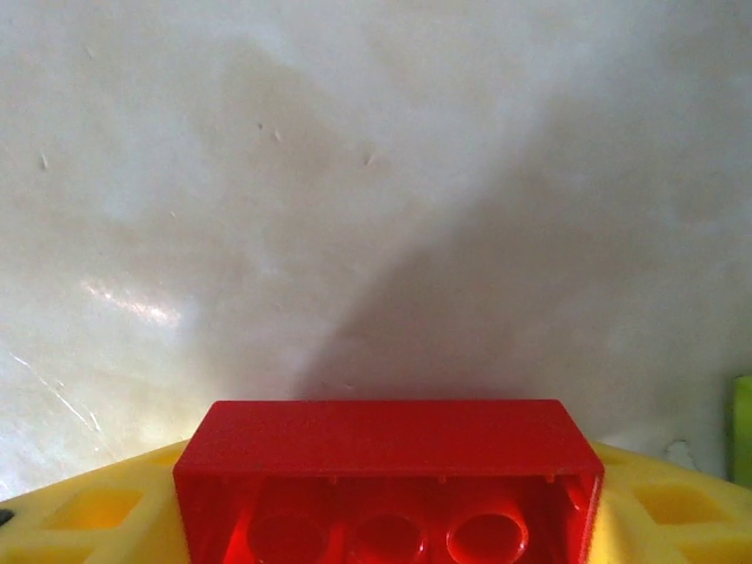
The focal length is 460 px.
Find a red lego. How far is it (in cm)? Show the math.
Pixel: (286, 482)
Edge pixels: (175, 482), (602, 482)
Apparent size = 602 - 175 = 427 px
Real size ~ 6.5 cm
Distance from the camera = focal length * real size / apparent size = 460 * 6.5 / 427 = 7.0 cm
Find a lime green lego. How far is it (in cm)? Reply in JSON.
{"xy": [743, 384], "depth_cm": 9.0}
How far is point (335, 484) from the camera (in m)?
0.075
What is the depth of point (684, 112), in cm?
7.8
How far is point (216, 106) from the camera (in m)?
0.078
